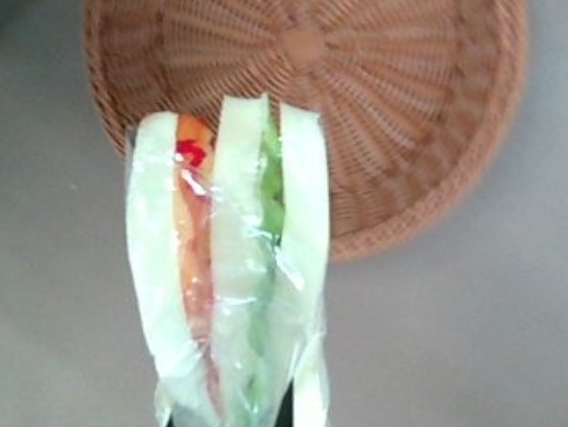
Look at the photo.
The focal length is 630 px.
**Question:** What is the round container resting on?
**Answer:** The round container is resting on a plain grey surface.

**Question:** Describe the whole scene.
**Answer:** A sandwich in clear plastic wrap is in the foreground, with white bread and orange, red and green layers of filling. Behind it is an empty round brown wicker basket on a plain grey surface.

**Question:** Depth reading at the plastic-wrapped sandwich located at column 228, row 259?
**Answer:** I'd say 0.130 m.

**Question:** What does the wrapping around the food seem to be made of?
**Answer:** Clear, thin plastic

